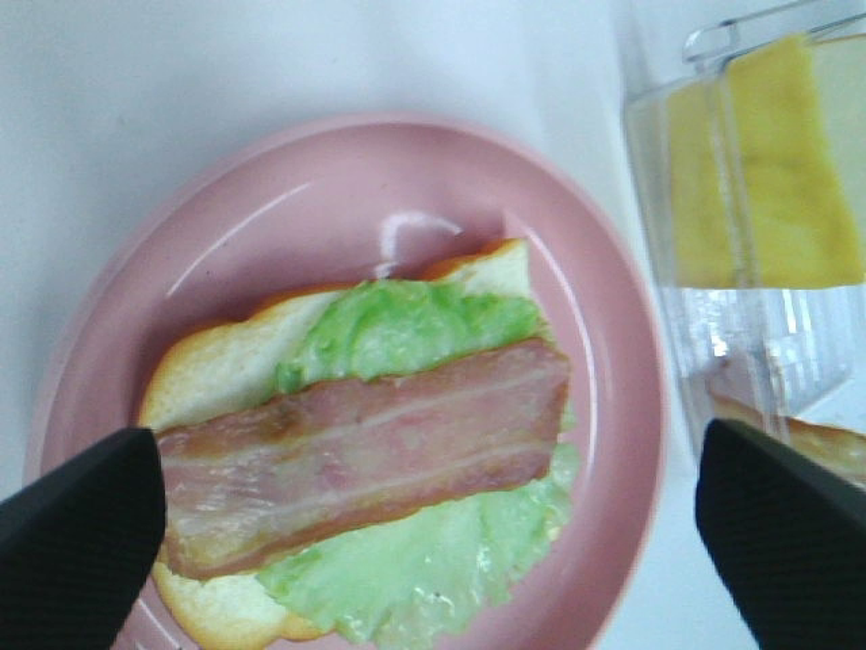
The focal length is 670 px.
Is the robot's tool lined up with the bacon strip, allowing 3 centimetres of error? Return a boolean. False
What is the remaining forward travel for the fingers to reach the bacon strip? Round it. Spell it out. Six centimetres.
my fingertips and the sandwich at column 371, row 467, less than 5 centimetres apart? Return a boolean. False
